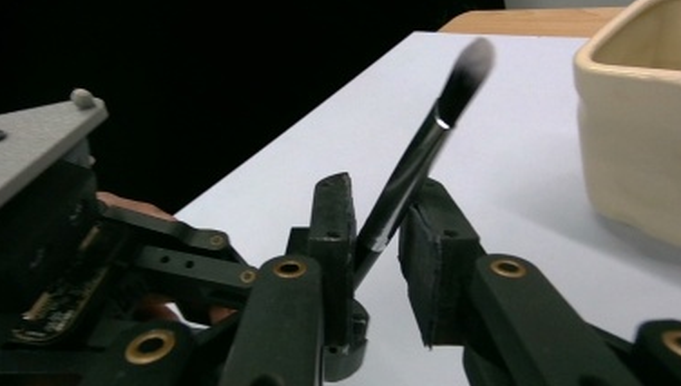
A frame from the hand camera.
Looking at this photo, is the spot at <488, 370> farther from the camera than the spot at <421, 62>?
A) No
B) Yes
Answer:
A) No
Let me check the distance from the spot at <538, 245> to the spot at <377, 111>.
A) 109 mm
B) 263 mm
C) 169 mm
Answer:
B) 263 mm
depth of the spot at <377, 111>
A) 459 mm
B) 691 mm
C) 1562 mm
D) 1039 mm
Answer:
A) 459 mm
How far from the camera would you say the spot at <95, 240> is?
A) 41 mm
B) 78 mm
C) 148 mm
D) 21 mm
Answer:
C) 148 mm
